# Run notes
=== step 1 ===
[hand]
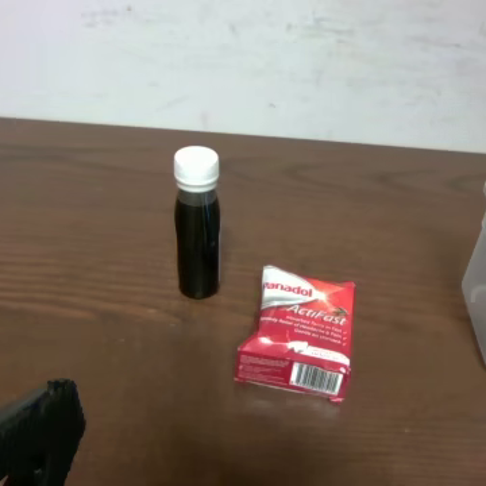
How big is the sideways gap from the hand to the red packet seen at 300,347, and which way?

right by 1.4 centimeters

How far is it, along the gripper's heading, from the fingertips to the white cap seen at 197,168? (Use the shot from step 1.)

about 20.9 centimeters

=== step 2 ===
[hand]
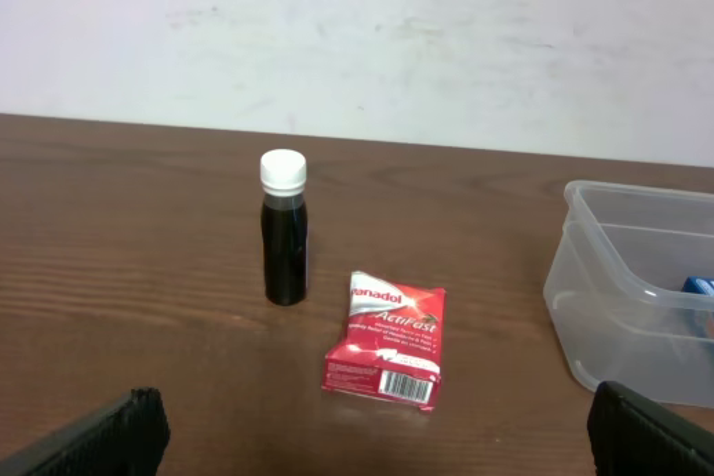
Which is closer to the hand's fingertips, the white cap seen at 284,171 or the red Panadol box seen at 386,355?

the red Panadol box

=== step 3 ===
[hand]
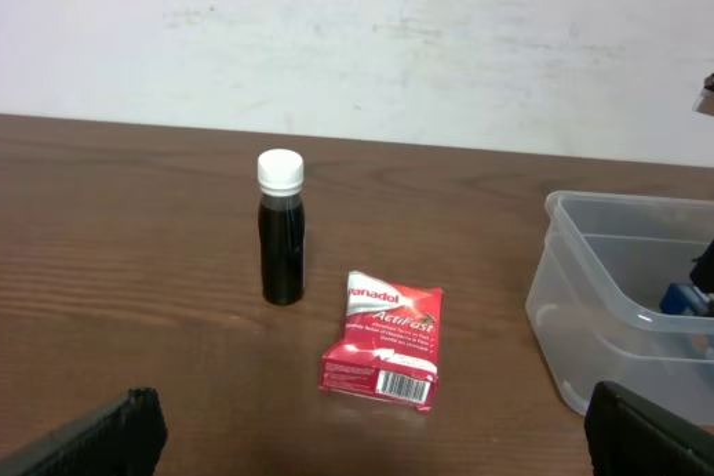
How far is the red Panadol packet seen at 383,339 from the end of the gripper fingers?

about 18.1 centimeters

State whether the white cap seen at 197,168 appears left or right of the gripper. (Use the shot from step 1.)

left

